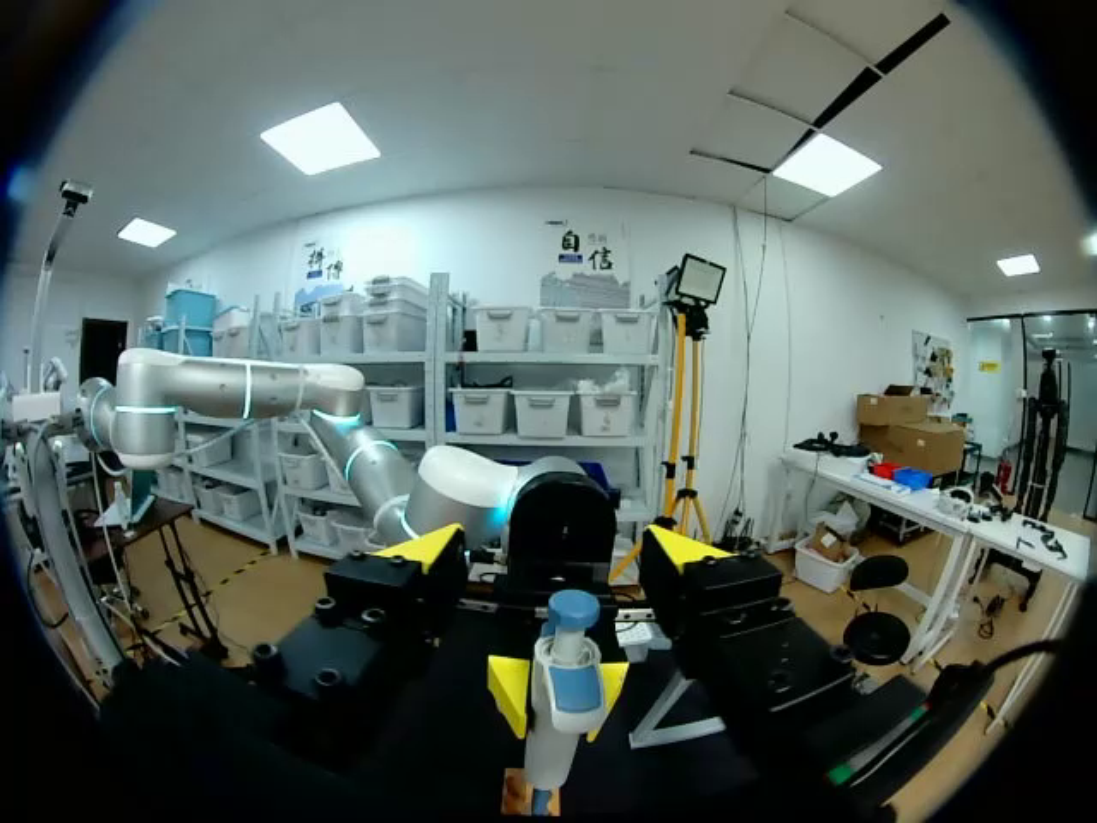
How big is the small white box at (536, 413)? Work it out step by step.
Physical span ≈ 24.8 cm
Edge pixels: (517, 412), (569, 415)
Span in pixels = √((569 - 517)² + (415 - 412)²) = 52 px
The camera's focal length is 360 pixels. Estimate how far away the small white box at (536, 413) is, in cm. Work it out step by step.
Distance = focal length × physical span / span in pixels = 360 × 24.8 / 52 = 171.7 cm
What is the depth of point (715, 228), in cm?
230.7
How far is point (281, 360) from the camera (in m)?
1.792
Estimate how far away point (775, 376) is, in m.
2.376
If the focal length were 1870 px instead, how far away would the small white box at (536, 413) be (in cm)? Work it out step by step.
Distance = focal length × physical span / span in pixels = 1870 × 24.8 / 52 = 891.8 cm
